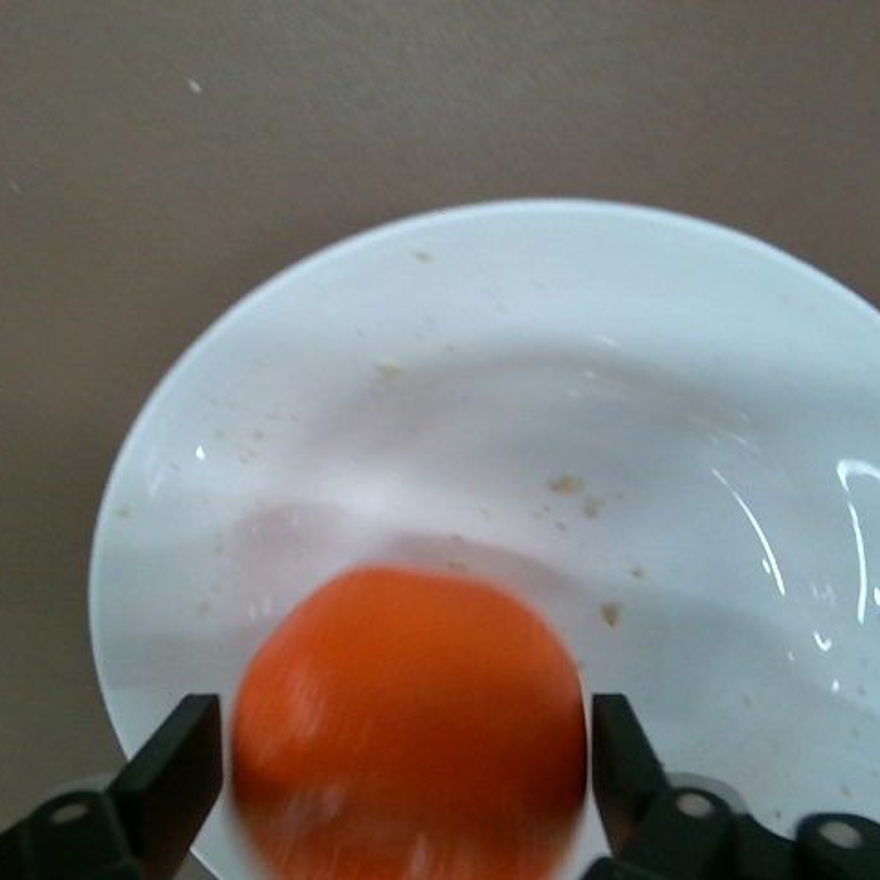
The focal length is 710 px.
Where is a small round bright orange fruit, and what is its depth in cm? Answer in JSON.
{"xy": [411, 706], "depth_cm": 13.3}
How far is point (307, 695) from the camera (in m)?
0.135
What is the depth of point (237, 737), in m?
0.141
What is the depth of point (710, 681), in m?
0.207
